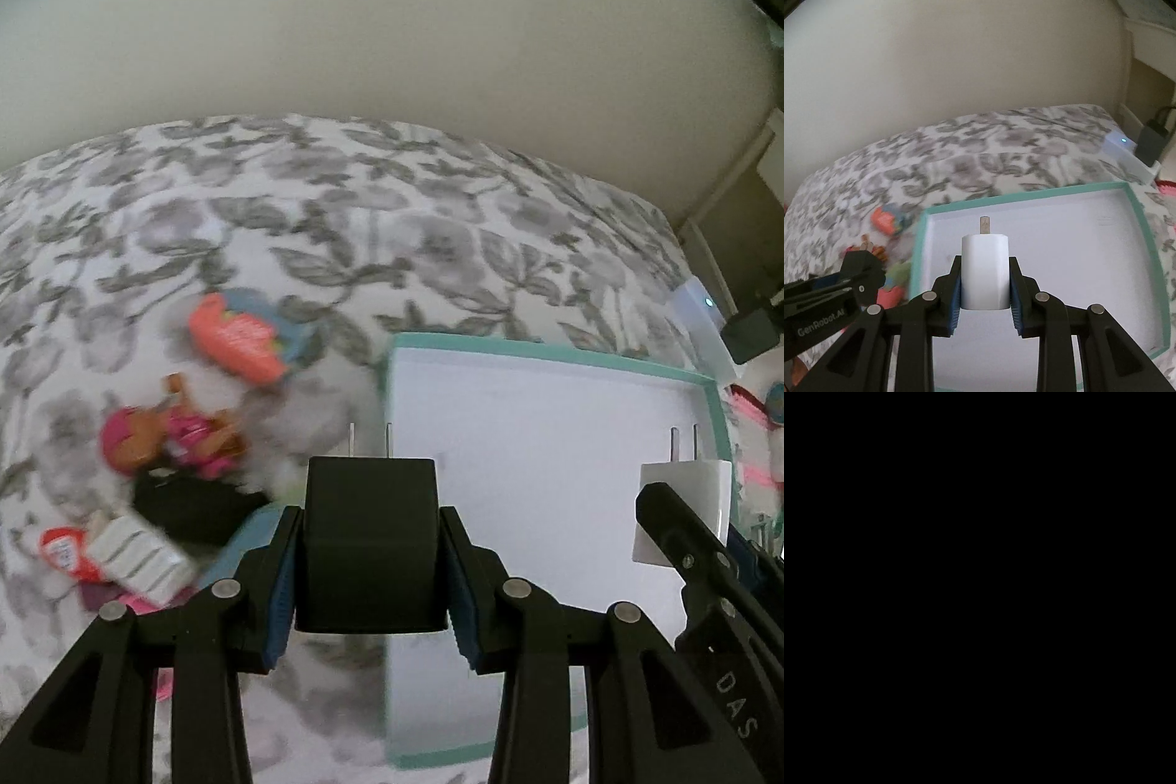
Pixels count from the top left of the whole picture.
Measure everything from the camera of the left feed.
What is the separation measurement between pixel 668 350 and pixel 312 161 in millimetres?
364

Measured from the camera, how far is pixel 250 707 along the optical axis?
5.58 inches

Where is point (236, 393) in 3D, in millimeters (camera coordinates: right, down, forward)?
(-89, 0, 207)

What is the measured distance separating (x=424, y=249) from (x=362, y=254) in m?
0.046

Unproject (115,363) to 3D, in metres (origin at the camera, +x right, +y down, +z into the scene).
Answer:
(-0.177, -0.022, 0.200)

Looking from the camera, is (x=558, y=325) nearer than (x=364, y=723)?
No

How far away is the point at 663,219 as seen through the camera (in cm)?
38.5

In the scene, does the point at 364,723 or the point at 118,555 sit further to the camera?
the point at 364,723

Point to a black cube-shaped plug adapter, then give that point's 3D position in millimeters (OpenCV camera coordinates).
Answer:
[371,539], at (-5, 39, 95)

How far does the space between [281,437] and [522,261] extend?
21.9 centimetres

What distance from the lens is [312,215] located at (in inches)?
10.00

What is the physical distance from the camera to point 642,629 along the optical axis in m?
0.057

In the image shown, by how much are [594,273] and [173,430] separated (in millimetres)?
341

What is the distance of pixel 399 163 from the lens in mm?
310

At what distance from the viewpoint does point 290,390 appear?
8.38 inches

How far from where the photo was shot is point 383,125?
0.336 meters

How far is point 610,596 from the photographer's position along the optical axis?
0.194 m

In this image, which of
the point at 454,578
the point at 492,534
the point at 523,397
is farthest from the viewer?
the point at 523,397

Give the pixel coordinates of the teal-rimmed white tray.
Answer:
(708,388)
